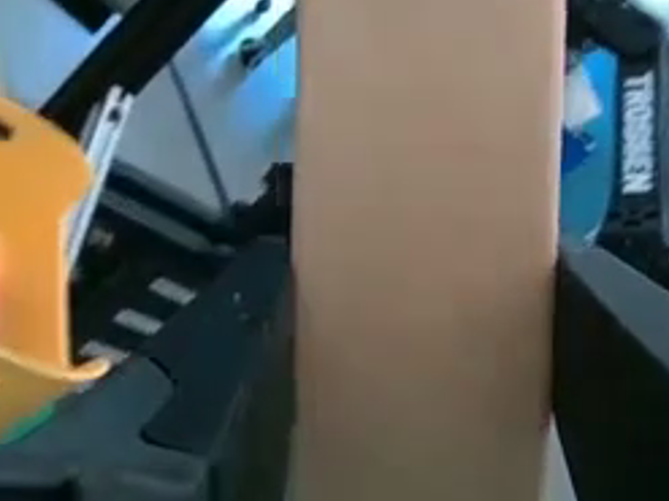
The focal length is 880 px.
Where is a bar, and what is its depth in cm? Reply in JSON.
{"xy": [434, 131], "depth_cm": 9.5}
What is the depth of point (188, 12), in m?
0.594
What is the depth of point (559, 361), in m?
0.093
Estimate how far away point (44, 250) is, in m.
0.515
